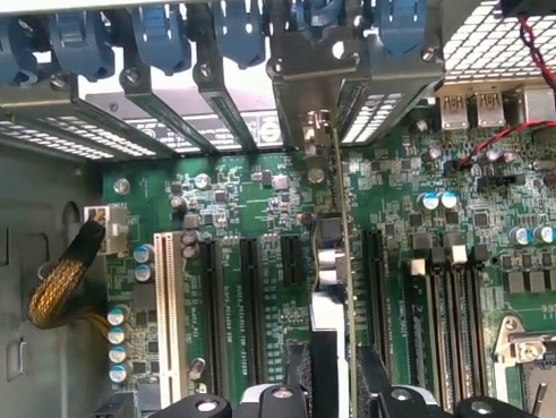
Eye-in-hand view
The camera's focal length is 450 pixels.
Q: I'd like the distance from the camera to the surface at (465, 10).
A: approximately 12.4 centimetres
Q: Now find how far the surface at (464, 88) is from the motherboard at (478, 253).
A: approximately 7.8 centimetres
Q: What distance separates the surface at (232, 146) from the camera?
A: approximately 21.8 centimetres
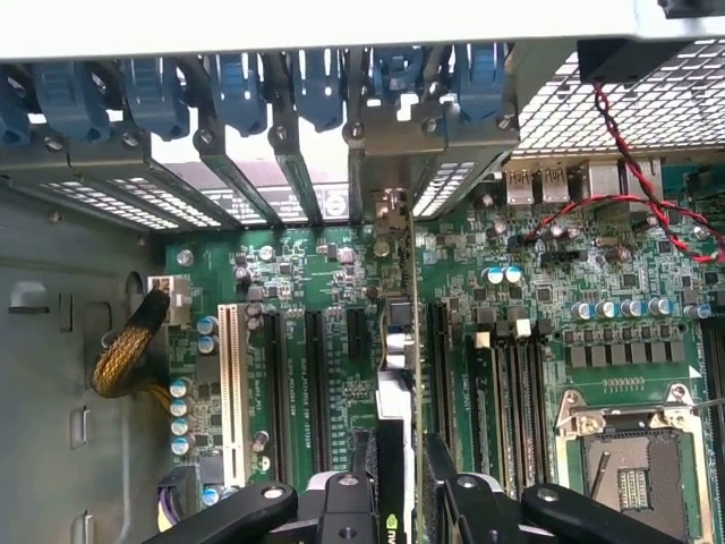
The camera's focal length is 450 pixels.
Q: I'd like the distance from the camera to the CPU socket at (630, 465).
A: approximately 22.4 centimetres
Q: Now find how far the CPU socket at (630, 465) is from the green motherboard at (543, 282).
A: approximately 10.2 centimetres
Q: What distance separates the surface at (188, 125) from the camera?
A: approximately 11.7 centimetres
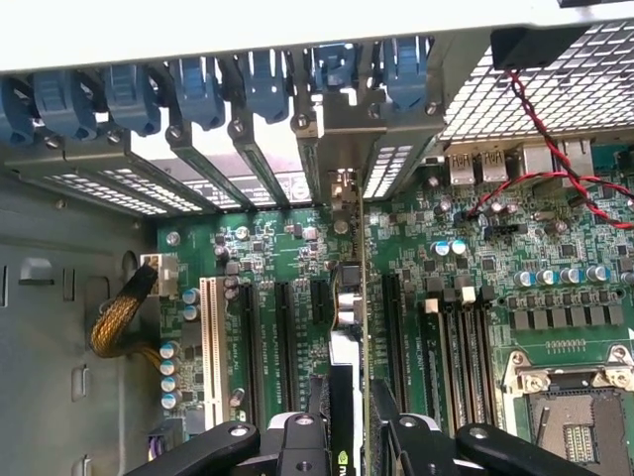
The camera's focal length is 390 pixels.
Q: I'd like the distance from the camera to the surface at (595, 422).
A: approximately 21.1 centimetres
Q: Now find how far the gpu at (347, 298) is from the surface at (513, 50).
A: approximately 10.9 centimetres
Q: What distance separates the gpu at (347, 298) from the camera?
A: approximately 16.9 centimetres
